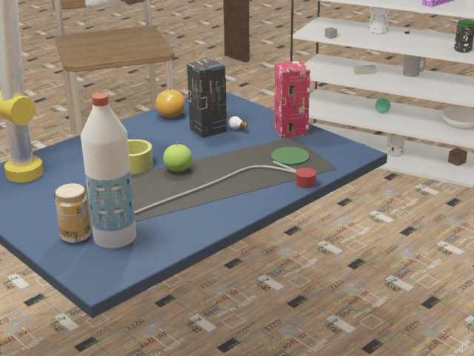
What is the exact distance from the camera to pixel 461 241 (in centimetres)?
262.2

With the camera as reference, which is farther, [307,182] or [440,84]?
[440,84]

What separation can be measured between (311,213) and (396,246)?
353 mm

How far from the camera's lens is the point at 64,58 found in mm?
2976

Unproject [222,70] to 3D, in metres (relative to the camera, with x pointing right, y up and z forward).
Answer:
(-0.037, 0.272, 1.928)

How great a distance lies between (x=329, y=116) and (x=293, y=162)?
4.397ft

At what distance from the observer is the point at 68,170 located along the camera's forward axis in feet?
6.002

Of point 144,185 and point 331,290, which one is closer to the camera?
point 144,185

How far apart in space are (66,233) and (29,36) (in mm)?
3506

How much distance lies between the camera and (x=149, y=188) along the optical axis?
1742 millimetres

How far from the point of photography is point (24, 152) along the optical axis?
5.774ft

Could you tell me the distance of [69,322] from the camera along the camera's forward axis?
89.29 inches

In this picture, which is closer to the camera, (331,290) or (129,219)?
(129,219)

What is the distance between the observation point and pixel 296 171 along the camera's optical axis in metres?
1.746

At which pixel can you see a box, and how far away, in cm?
[292, 99], 193.0 cm

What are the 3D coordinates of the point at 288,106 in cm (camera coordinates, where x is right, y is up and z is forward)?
(13.1, 18.3, 193.7)

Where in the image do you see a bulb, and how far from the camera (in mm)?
(237, 123), 2004 mm

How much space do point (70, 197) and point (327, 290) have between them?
44.46 inches

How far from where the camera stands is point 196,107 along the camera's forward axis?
1.963 metres
